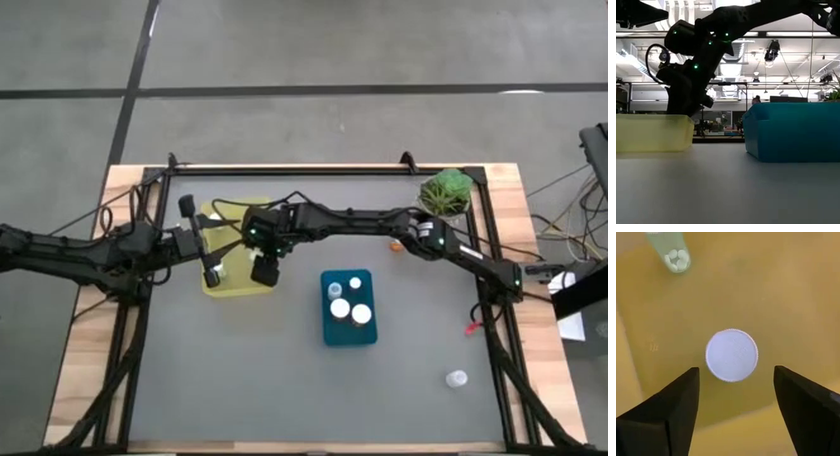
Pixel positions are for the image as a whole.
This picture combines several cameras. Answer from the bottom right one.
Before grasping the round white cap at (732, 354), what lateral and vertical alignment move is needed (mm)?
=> 5 mm to the left / 17 mm up.
